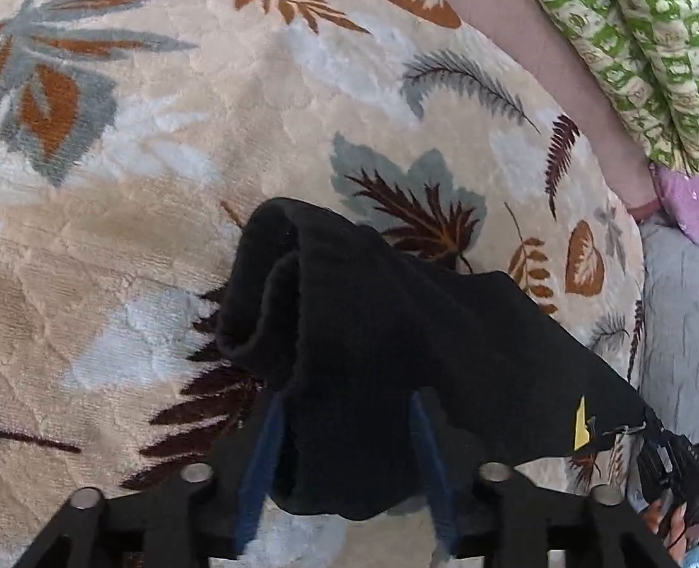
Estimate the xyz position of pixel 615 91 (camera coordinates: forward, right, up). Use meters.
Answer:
(0.368, 0.341, 0.250)

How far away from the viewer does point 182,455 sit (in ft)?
0.455

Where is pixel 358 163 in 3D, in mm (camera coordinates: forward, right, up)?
(229, 6, 73)

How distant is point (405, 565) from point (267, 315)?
0.191 metres

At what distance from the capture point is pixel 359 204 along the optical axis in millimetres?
225

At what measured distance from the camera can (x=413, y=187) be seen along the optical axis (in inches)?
10.12

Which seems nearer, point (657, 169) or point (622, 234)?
point (657, 169)

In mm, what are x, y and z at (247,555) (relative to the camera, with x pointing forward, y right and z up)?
(146, -48, -127)

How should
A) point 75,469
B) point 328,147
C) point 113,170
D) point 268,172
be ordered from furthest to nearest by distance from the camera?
point 328,147 → point 268,172 → point 113,170 → point 75,469

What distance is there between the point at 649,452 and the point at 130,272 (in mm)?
600

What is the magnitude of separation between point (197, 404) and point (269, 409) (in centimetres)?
6.2

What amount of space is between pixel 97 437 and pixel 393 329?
0.129 metres

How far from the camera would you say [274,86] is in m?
0.196

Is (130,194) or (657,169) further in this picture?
(657,169)

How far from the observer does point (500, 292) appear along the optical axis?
0.828ft

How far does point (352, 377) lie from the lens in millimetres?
141

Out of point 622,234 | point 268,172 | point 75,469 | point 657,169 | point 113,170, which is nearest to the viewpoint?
point 75,469

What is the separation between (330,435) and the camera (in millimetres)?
133

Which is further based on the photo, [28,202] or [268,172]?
[268,172]

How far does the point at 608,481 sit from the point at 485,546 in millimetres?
581

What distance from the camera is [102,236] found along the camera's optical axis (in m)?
0.128

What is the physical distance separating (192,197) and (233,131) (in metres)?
0.043

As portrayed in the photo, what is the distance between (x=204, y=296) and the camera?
15.5cm
